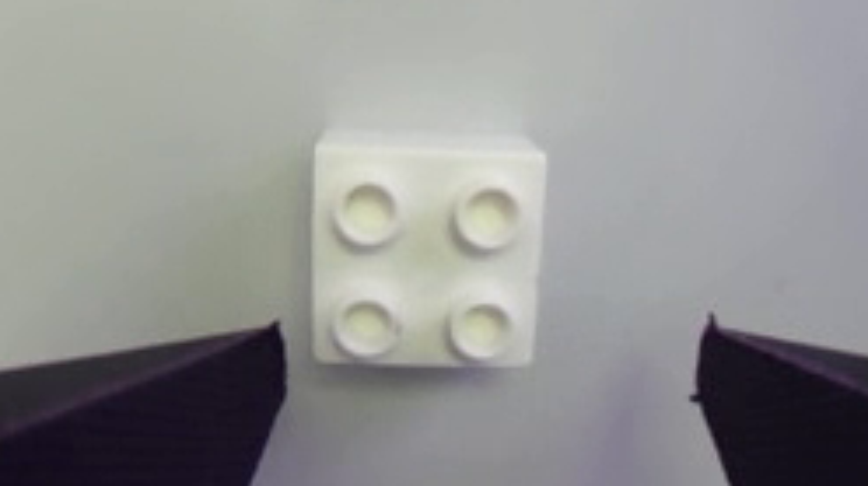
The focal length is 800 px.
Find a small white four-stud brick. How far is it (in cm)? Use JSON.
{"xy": [435, 253], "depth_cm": 12.3}
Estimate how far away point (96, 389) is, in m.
0.069
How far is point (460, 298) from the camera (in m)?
0.121
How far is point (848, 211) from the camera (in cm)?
13.4
